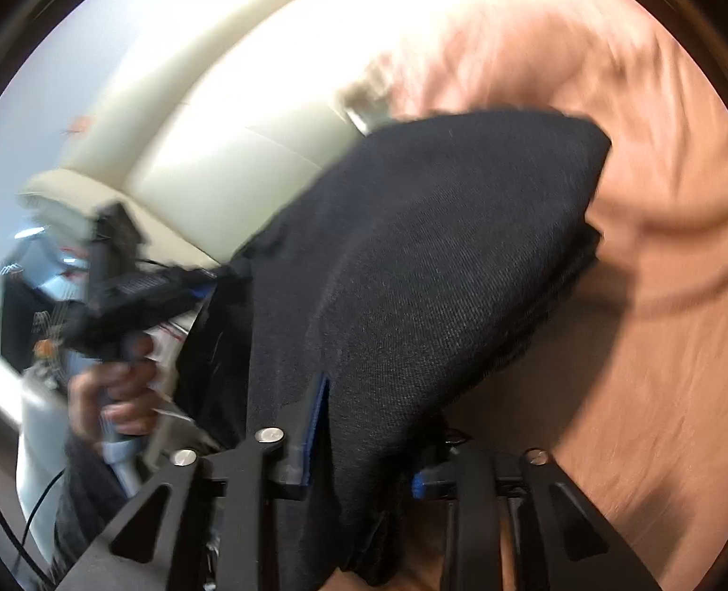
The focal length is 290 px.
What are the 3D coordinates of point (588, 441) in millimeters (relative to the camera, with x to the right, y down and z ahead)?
(133, 84, 124)

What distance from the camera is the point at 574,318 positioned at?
14.9 centimetres

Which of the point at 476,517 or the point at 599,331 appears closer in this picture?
the point at 476,517

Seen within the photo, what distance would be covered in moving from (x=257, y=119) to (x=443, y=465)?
52.9cm

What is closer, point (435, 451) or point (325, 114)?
point (435, 451)

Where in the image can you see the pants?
[433,253]

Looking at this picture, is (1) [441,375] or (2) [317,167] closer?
(1) [441,375]

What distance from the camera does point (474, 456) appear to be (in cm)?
6.7

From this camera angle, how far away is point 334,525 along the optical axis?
0.245ft

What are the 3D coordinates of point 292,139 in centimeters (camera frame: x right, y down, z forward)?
(-11.5, -25.4, 43.3)

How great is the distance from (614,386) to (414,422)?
14.1 cm

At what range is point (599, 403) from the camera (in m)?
0.128

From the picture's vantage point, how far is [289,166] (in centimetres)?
43.6

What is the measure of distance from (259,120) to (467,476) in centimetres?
53.1

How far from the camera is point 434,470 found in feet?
0.217

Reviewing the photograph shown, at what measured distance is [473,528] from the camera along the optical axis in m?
0.044

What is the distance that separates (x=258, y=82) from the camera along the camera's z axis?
41.4cm

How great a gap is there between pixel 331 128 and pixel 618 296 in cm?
46.8
